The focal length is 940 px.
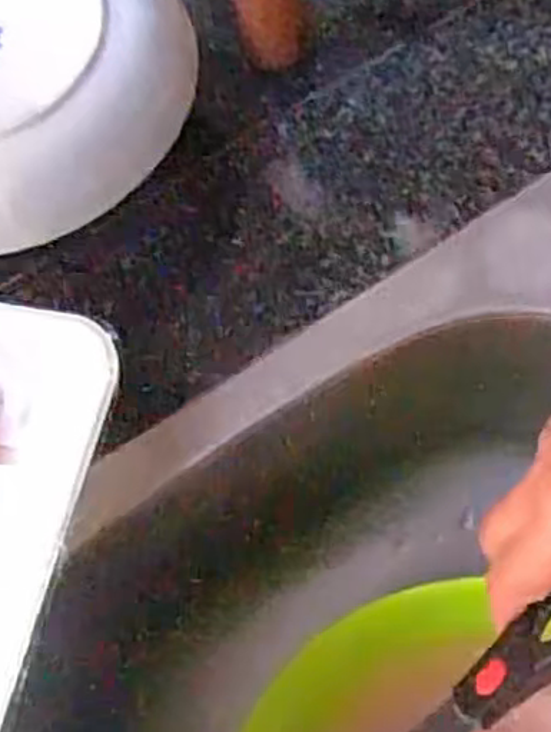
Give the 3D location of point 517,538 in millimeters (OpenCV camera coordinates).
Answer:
(95, 68, 368)

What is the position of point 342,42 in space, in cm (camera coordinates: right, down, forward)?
(3.5, -16.6, 47.8)

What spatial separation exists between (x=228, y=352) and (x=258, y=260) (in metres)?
0.05

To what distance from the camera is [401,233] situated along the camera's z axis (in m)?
0.44

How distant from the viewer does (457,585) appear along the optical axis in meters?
0.45

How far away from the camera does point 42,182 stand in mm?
401

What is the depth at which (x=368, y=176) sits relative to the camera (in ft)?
1.47

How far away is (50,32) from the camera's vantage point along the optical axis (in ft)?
1.31

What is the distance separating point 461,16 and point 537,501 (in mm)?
257

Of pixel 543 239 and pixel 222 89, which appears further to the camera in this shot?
pixel 222 89

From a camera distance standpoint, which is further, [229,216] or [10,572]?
[229,216]

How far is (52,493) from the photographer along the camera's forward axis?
1.295 ft

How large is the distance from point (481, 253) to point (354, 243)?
2.32 inches

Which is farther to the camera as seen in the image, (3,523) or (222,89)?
(222,89)

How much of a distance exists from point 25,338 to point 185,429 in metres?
0.08

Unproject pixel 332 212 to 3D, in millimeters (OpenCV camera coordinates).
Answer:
(27, -73, 443)

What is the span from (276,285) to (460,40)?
0.530ft

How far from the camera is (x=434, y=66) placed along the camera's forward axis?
46.4cm

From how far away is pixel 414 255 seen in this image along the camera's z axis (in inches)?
17.00

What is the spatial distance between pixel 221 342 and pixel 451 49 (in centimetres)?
19.1

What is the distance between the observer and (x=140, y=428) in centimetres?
41.6
